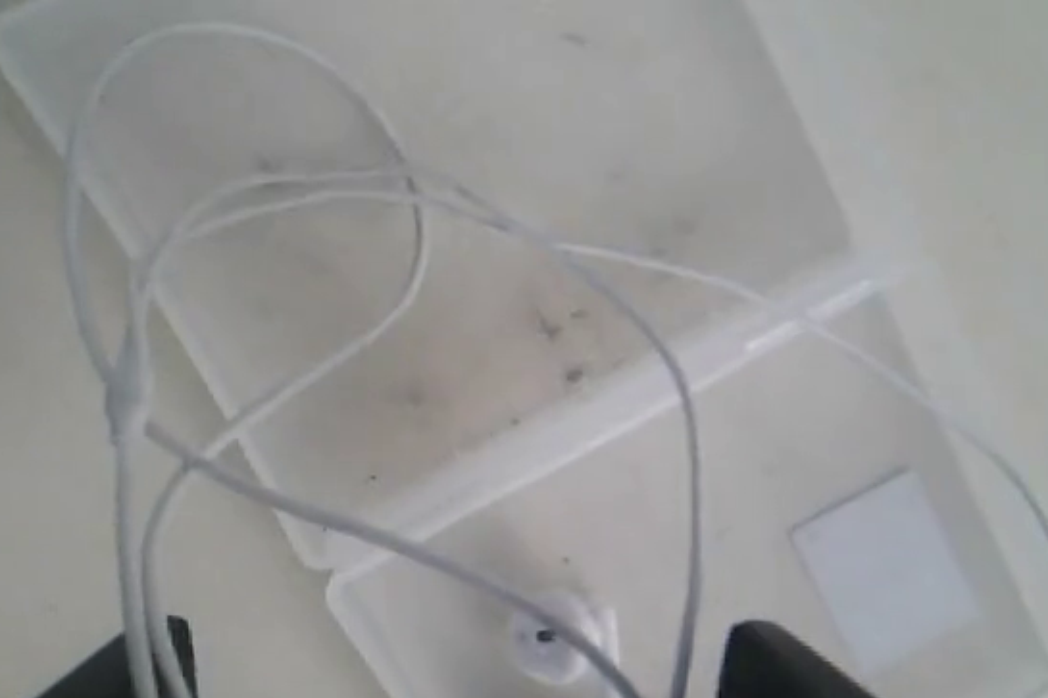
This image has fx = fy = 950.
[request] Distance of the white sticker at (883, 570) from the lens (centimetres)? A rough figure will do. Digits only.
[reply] 18
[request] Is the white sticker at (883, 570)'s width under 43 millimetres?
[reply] yes
